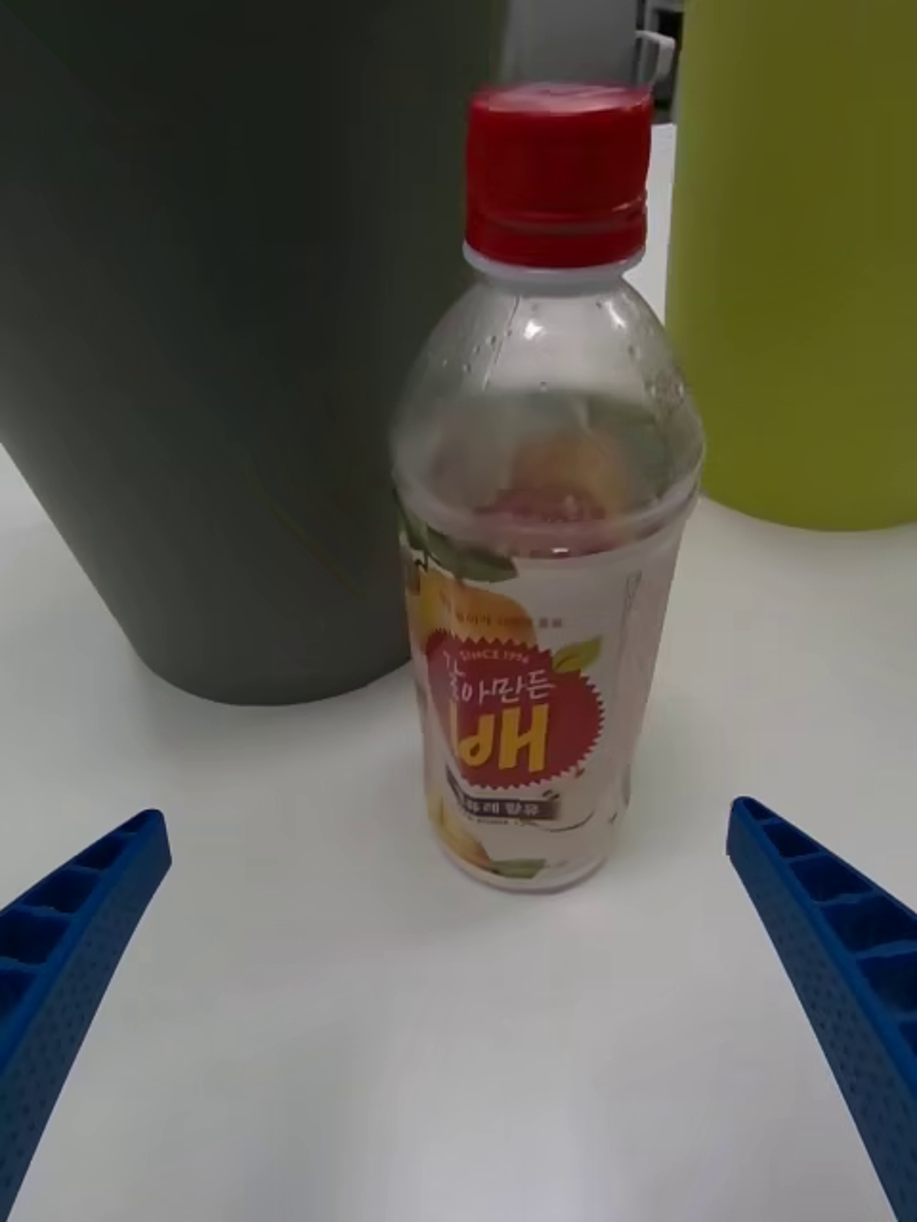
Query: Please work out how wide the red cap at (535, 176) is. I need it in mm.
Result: 29 mm.
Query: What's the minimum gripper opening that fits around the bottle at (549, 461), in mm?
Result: 61 mm.
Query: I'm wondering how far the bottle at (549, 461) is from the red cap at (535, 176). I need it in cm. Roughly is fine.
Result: 5 cm.
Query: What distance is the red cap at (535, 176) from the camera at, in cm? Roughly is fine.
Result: 12 cm.
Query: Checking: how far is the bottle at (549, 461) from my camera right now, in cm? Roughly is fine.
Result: 14 cm.
